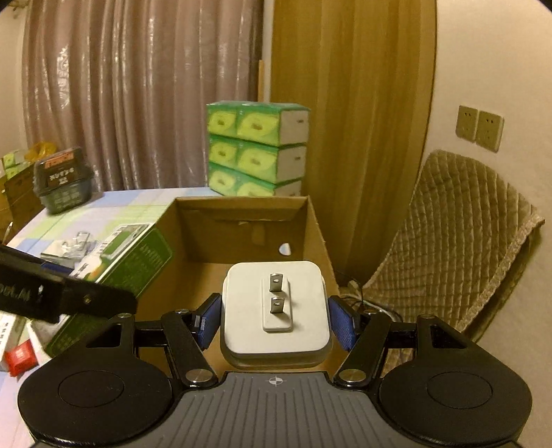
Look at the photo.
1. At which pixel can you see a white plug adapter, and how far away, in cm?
(275,310), 11.3 cm
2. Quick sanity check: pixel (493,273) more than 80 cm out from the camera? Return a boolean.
false
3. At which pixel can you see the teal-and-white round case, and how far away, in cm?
I can't spot any teal-and-white round case.
